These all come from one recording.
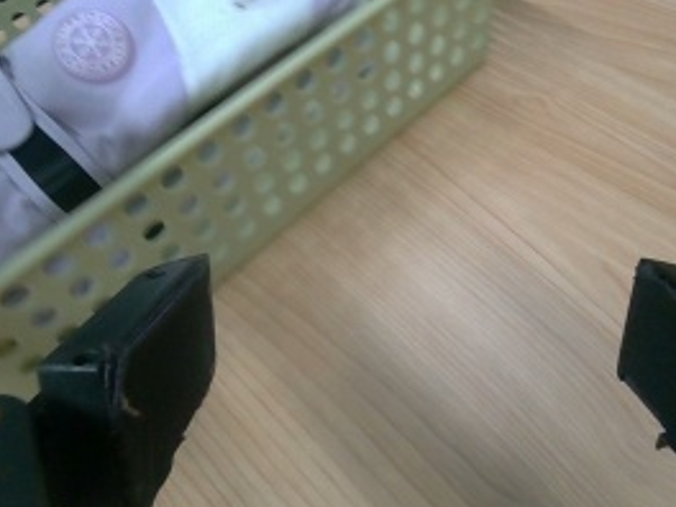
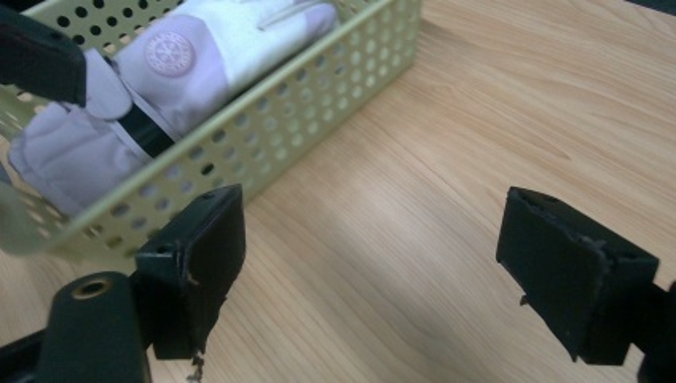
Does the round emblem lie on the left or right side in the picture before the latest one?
Left.
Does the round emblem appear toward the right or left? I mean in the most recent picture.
Left.
